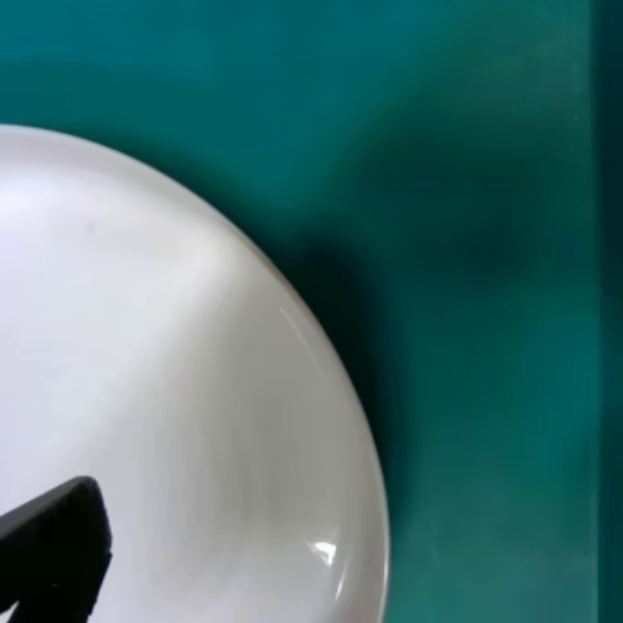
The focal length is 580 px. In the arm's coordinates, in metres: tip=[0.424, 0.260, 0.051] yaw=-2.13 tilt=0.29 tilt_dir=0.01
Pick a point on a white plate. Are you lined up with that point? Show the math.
White plate: at (67, 334)
Going straight down, the gripper lands at: (416, 396)
Error right in the image ≈ -0.096 m
Error up in the image ≈ 0.011 m
Image right, in the arm's axes = (cos(yaw), sin(yaw)) = (cos(-2.13), sin(-2.13)) = (-0.531, -0.848)
Image up, in the arm's axes = (-sin(yaw), cos(yaw)) = (0.848, -0.531)
Move = error right × image right + error up × image up = -0.096 × (-0.531, -0.848) + 0.011 × (0.848, -0.531) = (0.060, 0.076) m
Target = tip + move = (0.424, 0.260) + (0.060, 0.076) = (0.484, 0.336) m
Distance to move = √(0.060² + 0.076²) = 0.097 m
Lined up (within 0.02 m)? 0.097 ≥ 0.02, so no
